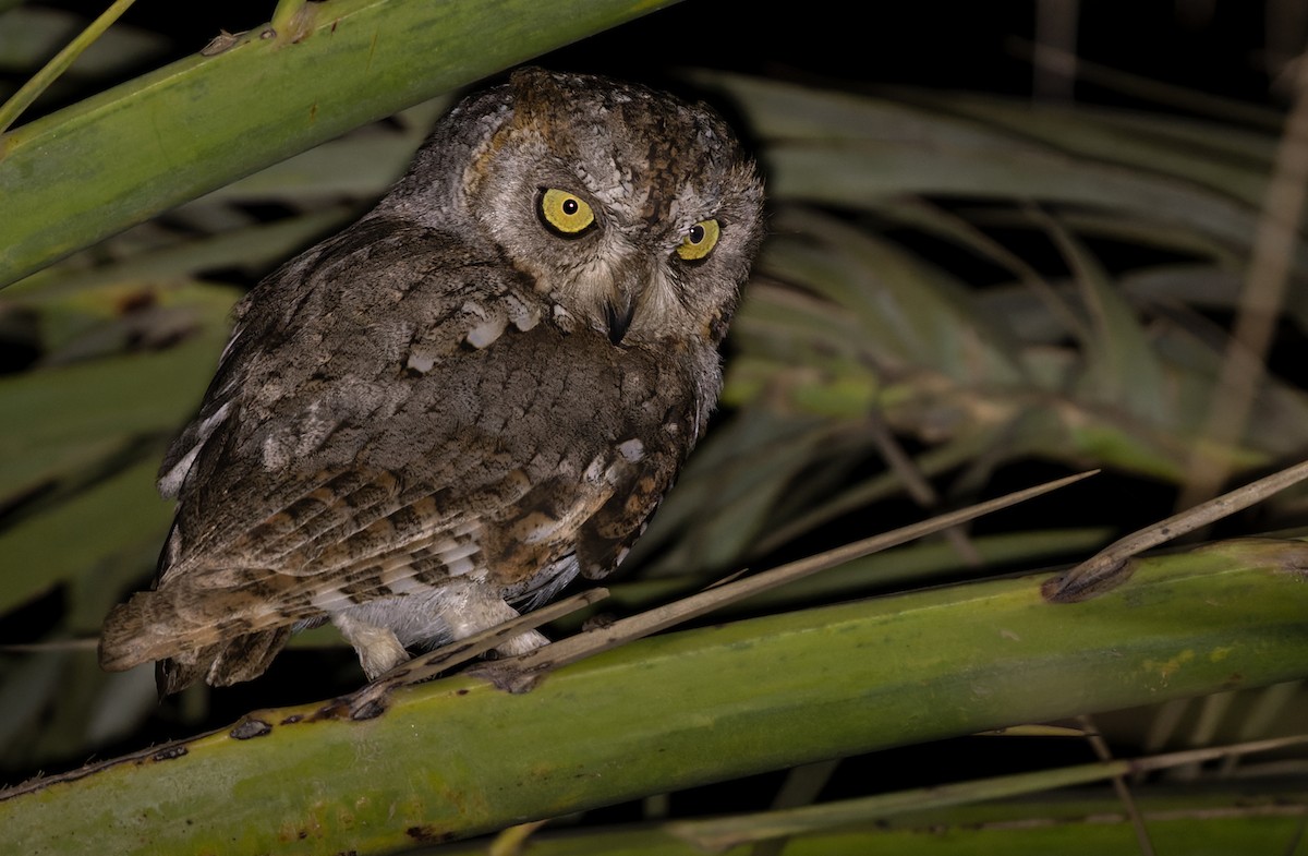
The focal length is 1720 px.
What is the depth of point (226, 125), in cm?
28.2
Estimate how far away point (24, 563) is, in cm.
40.8
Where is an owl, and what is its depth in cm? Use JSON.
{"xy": [456, 389], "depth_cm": 37.0}
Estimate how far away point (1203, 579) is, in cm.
28.2
